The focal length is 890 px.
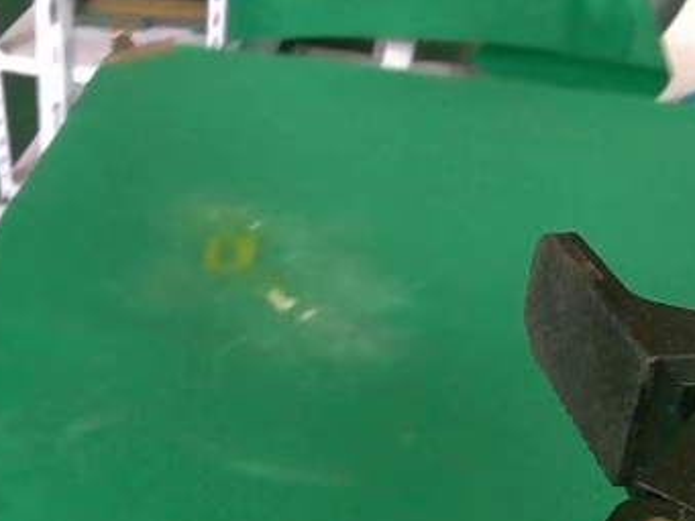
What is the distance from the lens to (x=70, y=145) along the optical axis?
634mm

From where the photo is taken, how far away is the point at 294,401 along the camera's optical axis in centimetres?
48.9

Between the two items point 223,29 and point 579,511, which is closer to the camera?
point 579,511

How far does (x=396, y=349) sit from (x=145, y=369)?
0.481ft

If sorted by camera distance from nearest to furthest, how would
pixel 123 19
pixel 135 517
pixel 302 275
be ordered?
pixel 135 517
pixel 302 275
pixel 123 19

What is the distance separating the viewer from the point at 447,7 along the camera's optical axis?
4.555ft

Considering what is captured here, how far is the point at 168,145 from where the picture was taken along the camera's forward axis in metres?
0.656

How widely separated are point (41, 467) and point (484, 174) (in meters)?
0.403

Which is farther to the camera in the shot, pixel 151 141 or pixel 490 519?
pixel 151 141

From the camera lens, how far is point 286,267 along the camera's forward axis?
57.3 cm

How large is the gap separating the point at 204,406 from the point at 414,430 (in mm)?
112

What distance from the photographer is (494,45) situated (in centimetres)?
147.2

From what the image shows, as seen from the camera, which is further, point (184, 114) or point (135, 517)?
point (184, 114)

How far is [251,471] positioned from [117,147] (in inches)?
11.78

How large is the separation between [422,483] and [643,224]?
0.984 feet

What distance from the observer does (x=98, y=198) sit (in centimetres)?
59.2

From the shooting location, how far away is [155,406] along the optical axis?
46.8 centimetres

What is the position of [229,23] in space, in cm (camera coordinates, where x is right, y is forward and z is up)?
(-18.6, 136.7, 37.3)

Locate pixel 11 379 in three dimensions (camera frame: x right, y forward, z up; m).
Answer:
(-0.181, 0.460, -0.065)

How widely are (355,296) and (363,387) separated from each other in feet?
0.245

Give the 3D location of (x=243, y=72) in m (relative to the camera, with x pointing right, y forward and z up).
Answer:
(-0.092, 0.765, 0.165)

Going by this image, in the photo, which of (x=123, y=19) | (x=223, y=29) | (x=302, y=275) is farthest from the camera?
(x=123, y=19)

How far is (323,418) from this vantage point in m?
0.484
